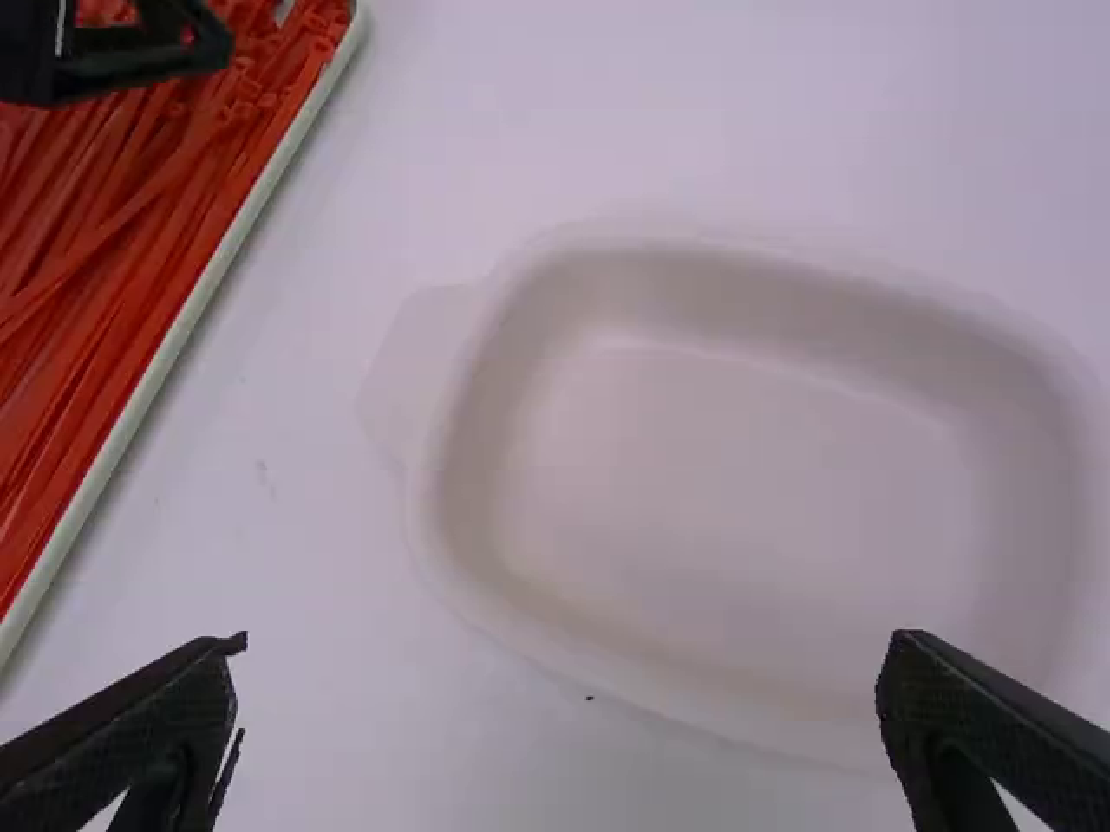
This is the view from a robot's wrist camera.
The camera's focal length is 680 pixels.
Give an estimate of the overall length of the white dish at (703, 467).
A) 23.4 cm B) 47.2 cm
A
Estimate depth: the white dish at (703, 467).
A) 9.0 cm B) 14.5 cm C) 23.4 cm
C
